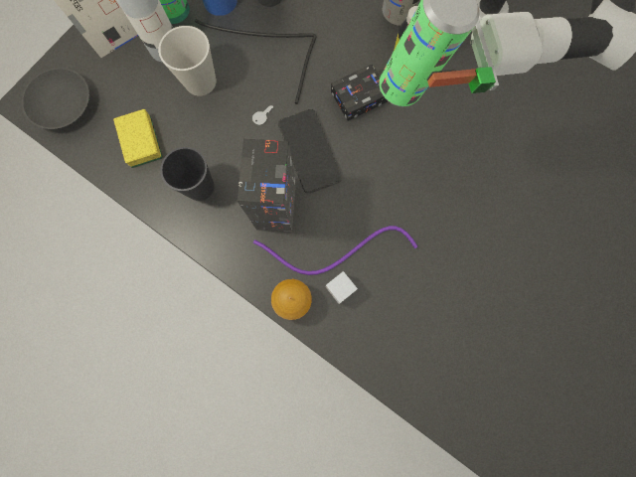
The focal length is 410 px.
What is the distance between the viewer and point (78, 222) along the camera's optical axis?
5.196ft

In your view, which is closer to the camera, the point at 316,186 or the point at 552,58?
the point at 552,58

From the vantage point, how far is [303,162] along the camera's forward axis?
73.5 cm

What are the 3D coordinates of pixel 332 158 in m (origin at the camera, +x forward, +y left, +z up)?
(0.736, -0.026, 0.143)

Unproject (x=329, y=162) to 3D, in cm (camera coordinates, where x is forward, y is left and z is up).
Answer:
(73.5, -2.0, 13.5)

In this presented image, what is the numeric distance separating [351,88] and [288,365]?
104.1 cm

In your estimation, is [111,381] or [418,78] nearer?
[418,78]

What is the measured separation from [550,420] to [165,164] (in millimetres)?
733

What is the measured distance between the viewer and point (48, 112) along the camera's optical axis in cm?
76.2

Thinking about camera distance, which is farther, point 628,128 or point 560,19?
point 628,128

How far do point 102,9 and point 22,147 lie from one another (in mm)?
1240

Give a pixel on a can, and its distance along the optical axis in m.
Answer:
(426,48), 0.384 m

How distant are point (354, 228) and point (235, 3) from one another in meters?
0.501

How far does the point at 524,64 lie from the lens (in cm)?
43.5

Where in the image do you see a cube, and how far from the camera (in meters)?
(341, 287), 0.662 meters

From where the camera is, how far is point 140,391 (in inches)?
57.38

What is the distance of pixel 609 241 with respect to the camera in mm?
711

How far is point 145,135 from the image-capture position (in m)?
0.726

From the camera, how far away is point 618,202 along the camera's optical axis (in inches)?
28.56
